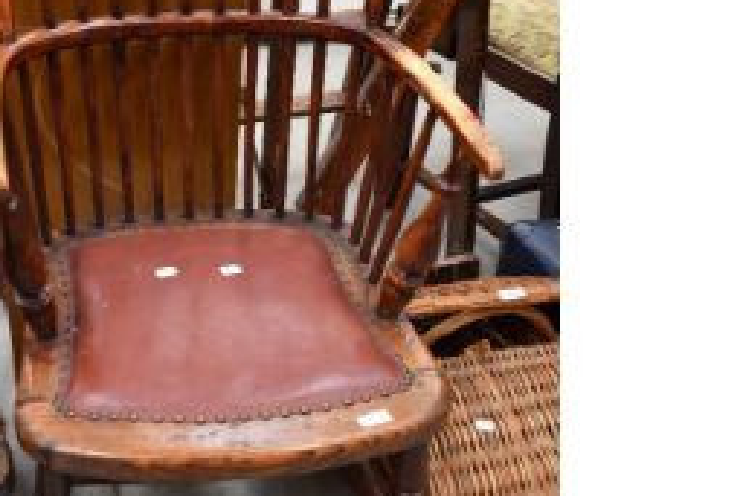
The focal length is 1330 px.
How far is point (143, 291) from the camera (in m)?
1.55
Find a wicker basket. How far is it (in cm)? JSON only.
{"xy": [489, 453], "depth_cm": 167.2}
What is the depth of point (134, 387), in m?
1.41
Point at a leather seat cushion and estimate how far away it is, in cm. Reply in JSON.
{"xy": [219, 326], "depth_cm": 148.8}
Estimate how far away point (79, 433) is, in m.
1.35
